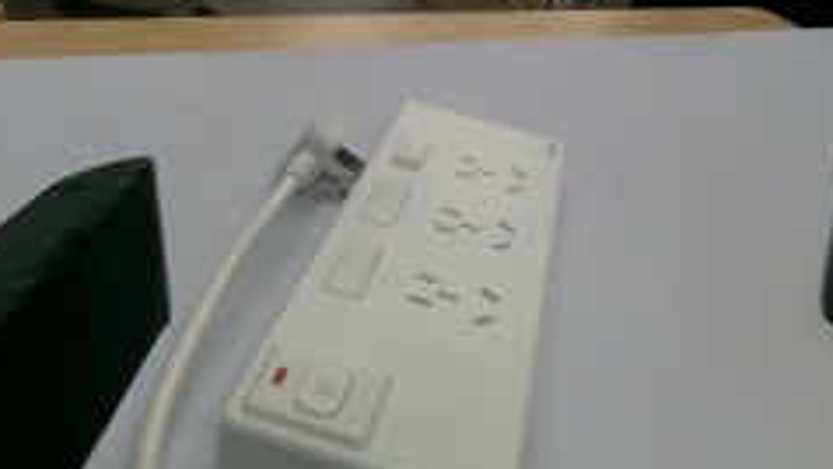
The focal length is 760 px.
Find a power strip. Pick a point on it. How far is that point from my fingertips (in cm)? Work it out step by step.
Where the fingertips would meet: at (478, 194), depth ≈ 11.4 cm
Power strip: at (418, 288), depth ≈ 27.4 cm
Ahead = object depth − fingertip depth = 27.4 − 11.4 = 16.0 cm
Right of the fingertips ≈ -0.8 cm
Down from the fingertips ≈ 4.5 cm
Straight-line distance = √(ahead² + right² + down²) = √(16.0² + (-0.8)² + 4.5²) = 16.6 cm
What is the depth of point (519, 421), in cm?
23.2
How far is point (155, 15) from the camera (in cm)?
194.3
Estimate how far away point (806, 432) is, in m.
0.279
